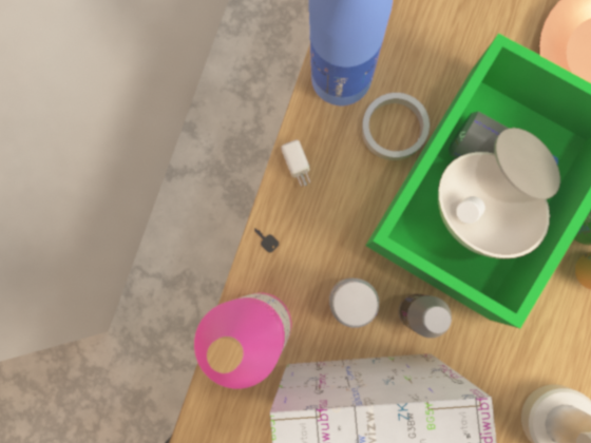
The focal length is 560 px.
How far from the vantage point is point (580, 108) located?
72.7 cm

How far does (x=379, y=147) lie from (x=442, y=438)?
0.412m

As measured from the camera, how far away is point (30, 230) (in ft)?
3.014

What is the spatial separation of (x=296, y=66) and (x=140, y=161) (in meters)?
0.500

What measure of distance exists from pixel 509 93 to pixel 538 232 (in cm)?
21.6

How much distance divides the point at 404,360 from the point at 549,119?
396mm

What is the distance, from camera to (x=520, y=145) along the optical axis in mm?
716

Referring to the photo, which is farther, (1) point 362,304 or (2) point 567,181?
(2) point 567,181

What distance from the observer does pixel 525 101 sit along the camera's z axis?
794 mm

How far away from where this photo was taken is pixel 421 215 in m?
0.798

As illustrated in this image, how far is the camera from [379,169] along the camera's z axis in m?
0.809

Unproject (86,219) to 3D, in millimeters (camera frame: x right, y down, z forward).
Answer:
(-418, -3, 1112)

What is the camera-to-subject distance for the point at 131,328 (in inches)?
57.52

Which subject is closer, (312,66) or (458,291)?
(458,291)

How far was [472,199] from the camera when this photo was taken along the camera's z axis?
2.313ft

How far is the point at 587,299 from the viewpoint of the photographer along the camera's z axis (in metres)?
0.781

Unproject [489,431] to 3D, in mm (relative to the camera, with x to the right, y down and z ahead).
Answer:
(173, 188, 504)

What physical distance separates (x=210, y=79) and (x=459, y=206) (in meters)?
0.987

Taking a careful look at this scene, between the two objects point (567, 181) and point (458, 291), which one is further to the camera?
point (567, 181)

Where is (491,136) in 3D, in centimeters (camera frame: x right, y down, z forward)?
(25.4, -11.0, 73.5)

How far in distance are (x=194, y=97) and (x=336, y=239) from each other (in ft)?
2.825
